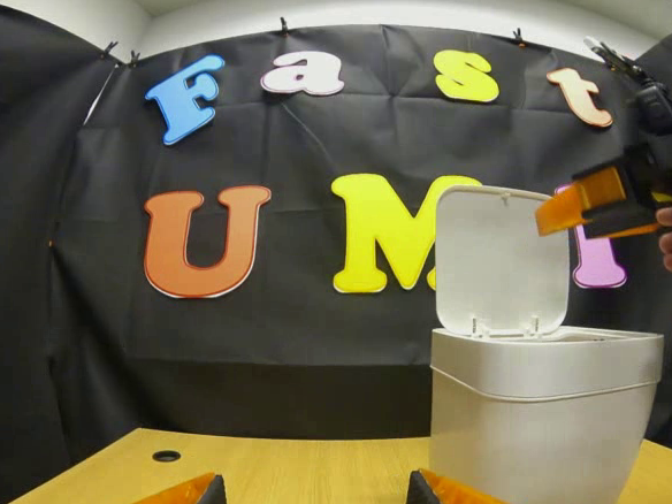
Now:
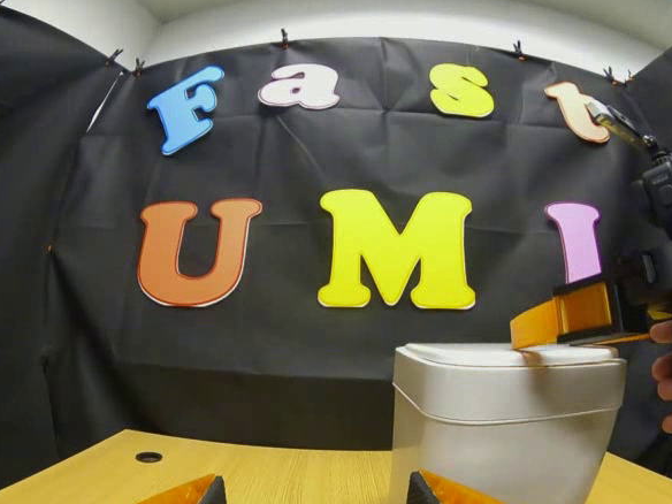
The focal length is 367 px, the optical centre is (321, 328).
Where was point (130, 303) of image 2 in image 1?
[138, 296]
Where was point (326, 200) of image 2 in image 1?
[337, 185]
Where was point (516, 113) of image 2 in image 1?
[520, 98]
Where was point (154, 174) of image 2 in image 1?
[156, 164]
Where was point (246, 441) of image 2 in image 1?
[268, 434]
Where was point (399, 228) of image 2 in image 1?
[413, 211]
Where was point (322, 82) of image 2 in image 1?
[326, 68]
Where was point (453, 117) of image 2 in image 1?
[460, 102]
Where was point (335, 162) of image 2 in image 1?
[344, 147]
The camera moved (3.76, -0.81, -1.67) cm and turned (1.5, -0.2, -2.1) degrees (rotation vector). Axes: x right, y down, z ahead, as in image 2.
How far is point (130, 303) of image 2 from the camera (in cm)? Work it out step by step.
In image 1: (138, 296)
Lens distortion: too large to triangulate
Depth by eye ≈ 73.5 cm
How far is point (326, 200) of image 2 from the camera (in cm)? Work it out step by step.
In image 1: (337, 185)
Lens distortion: too large to triangulate
Depth by eye ≈ 73.5 cm
